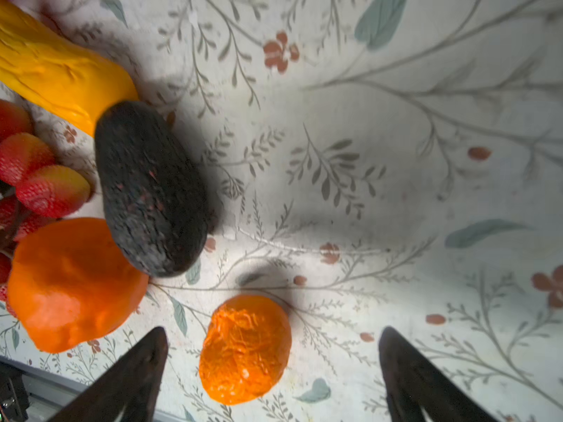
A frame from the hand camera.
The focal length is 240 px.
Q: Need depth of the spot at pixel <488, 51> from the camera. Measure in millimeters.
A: The camera is 97 mm from the spot at pixel <488, 51>.
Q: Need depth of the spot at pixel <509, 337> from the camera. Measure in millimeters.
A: The camera is 115 mm from the spot at pixel <509, 337>.
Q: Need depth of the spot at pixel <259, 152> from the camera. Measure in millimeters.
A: The camera is 136 mm from the spot at pixel <259, 152>.
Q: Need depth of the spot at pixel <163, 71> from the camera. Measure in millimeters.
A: The camera is 146 mm from the spot at pixel <163, 71>.
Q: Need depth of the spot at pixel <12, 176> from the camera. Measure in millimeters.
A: The camera is 164 mm from the spot at pixel <12, 176>.
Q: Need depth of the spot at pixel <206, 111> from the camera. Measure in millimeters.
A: The camera is 142 mm from the spot at pixel <206, 111>.
